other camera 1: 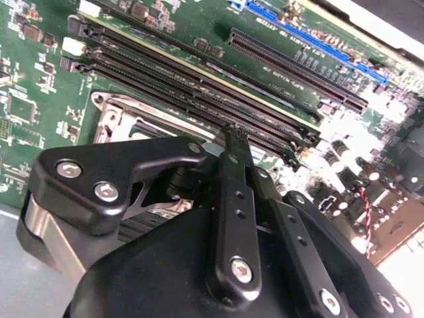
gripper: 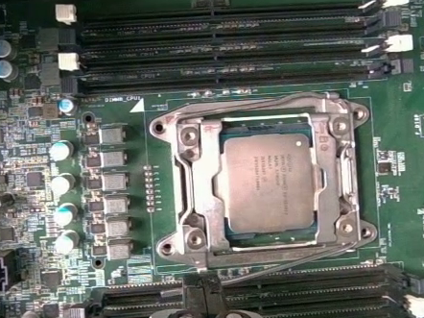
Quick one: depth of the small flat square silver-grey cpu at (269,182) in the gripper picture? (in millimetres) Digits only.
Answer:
169
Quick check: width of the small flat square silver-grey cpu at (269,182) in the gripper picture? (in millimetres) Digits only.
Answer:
44
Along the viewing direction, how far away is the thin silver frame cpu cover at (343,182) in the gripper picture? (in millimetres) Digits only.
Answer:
173
